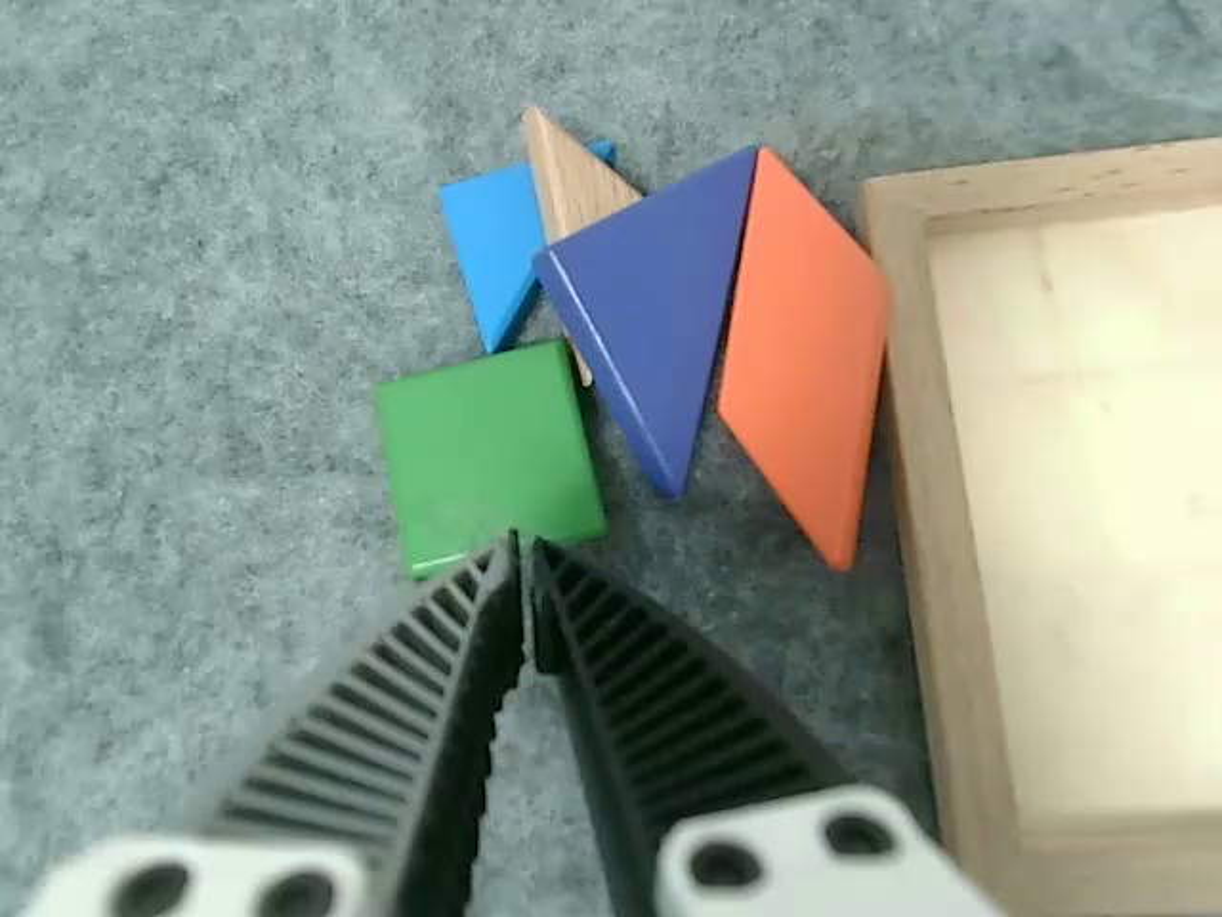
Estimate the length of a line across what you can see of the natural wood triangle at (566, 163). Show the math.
True size ≈ 2.1 cm
Edge pixels: (538, 107), (595, 220)
Size in pixels = √((595 − 538)² + (220 − 107)²) = 127 px
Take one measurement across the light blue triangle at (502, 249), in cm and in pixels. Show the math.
True size ≈ 2.8 cm
Edge pixels: (481, 176), (523, 319)
Size in pixels = √((523 − 481)² + (319 − 176)²) = 149 px
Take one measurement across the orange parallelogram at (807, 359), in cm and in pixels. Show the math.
True size ≈ 2.6 cm
Edge pixels: (726, 347), (881, 371)
Size in pixels = √((881 − 726)² + (371 − 347)²) = 157 px
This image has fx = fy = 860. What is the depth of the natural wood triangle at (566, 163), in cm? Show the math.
Depth = focal length × true size / size in pixels = 860 × 2.1 / 127 = 14.2 cm
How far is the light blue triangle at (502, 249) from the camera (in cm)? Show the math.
Depth = focal length × true size / size in pixels = 860 × 2.8 / 149 = 16.2 cm
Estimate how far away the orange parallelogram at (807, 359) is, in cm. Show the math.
Depth = focal length × true size / size in pixels = 860 × 2.6 / 157 = 14.2 cm
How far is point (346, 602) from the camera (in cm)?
15.4
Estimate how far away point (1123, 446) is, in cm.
14.5
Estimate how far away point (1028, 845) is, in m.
0.13
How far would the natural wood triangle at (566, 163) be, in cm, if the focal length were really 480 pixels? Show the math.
Depth = focal length × true size / size in pixels = 480 × 2.1 / 127 = 7.9 cm
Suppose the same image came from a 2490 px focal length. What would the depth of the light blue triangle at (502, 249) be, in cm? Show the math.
Depth = focal length × true size / size in pixels = 2490 × 2.8 / 149 = 46.8 cm
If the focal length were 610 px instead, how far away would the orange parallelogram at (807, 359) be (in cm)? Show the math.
Depth = focal length × true size / size in pixels = 610 × 2.6 / 157 = 10.1 cm
